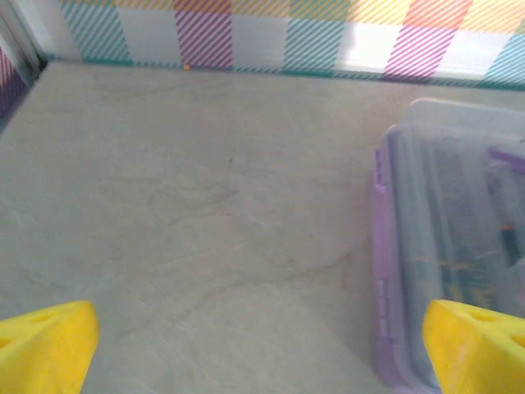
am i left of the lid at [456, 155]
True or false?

true

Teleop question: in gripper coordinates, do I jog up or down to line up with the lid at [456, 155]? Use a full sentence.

In the gripper's own frame, pointing straight at the lid at [456, 155] requires the gripper to move down.

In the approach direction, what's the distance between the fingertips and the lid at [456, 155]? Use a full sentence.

To be level with the lid at [456, 155], the gripper must still advance 26.3 centimeters.

